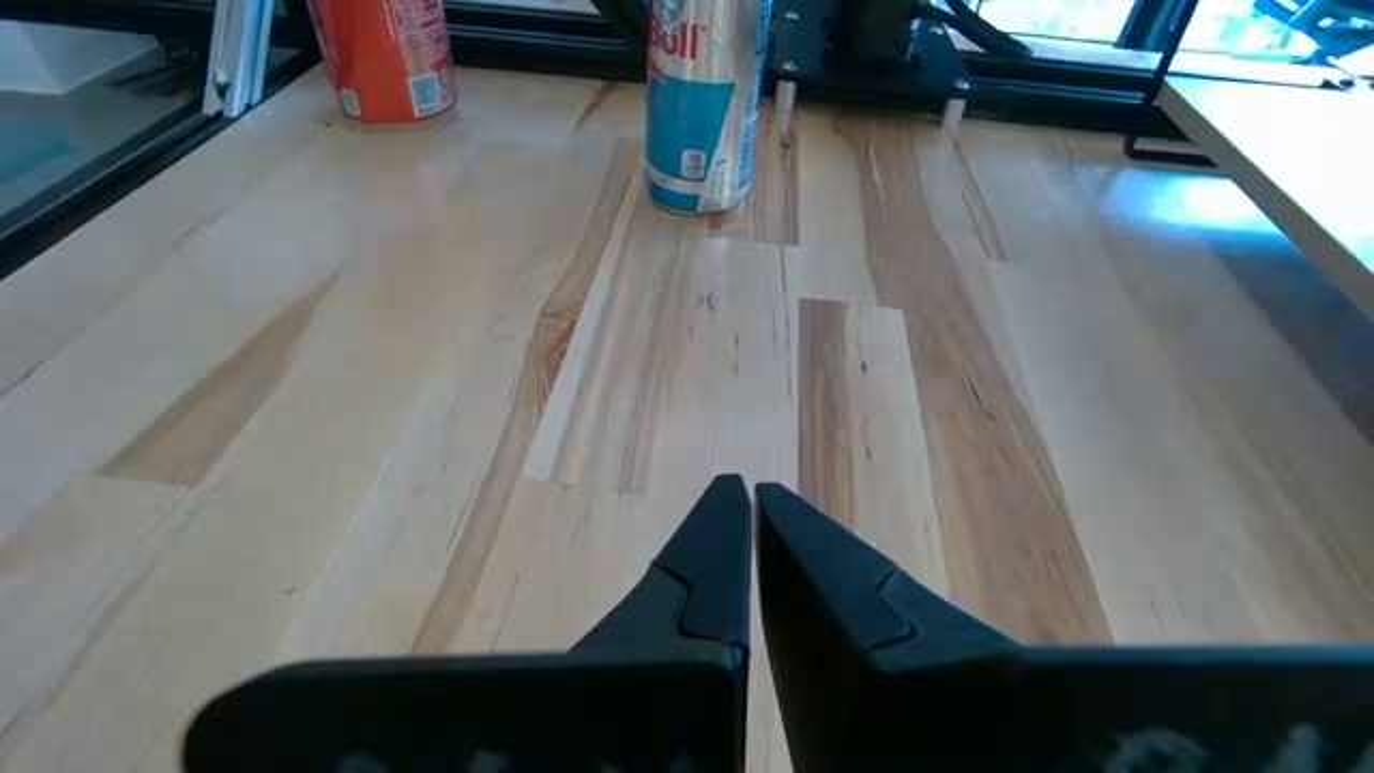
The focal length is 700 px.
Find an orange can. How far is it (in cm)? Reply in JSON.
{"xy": [383, 35], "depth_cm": 34.9}
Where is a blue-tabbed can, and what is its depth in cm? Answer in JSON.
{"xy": [709, 33], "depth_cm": 28.1}
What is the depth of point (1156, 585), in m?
0.20
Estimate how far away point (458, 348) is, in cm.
26.0
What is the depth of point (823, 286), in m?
0.30
